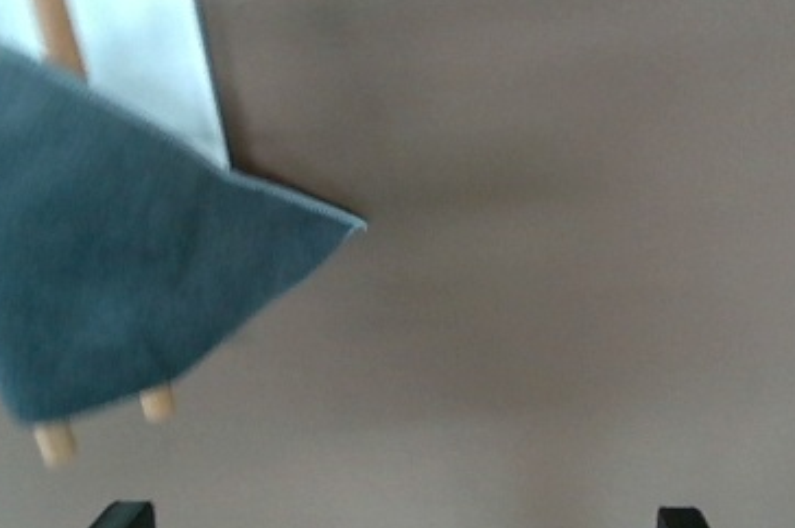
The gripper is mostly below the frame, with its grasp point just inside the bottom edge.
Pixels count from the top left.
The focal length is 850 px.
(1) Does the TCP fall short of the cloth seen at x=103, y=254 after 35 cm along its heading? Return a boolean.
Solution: False
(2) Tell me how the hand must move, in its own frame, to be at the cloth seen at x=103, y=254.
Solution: 0.148 m left / 0.022 m up / 0.209 m forward
